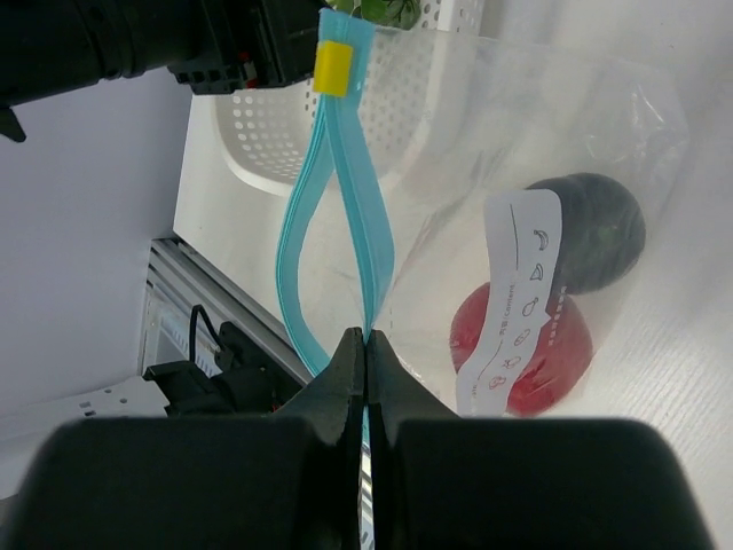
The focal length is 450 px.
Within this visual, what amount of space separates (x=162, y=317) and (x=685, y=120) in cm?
69.1

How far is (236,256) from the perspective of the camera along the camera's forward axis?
558mm

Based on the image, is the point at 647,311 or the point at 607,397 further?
the point at 607,397

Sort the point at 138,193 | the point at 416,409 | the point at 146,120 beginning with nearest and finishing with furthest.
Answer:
the point at 416,409 → the point at 146,120 → the point at 138,193

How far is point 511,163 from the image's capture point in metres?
0.32

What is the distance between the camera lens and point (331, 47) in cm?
12.3

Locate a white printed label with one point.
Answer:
(515, 298)

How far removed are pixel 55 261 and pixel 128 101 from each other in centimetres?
23.7

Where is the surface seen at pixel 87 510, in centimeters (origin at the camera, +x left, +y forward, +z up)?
(1.9, 3.0, -1.6)

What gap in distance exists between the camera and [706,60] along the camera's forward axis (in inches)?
9.97

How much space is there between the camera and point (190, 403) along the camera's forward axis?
43.3 centimetres

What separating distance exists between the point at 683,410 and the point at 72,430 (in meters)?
0.34

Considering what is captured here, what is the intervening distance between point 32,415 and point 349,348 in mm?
353

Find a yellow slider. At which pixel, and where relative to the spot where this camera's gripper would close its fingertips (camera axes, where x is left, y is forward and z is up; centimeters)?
[333,67], offset (0.9, -2.5, 7.9)

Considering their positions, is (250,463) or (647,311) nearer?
(250,463)

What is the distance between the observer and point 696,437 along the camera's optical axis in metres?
0.28

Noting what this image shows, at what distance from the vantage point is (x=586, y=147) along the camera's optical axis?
28.3 centimetres

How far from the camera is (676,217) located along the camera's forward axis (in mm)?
272

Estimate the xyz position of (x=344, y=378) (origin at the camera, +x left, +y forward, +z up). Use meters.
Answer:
(0.006, 0.099, -0.022)

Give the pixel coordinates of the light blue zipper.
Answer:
(344, 195)
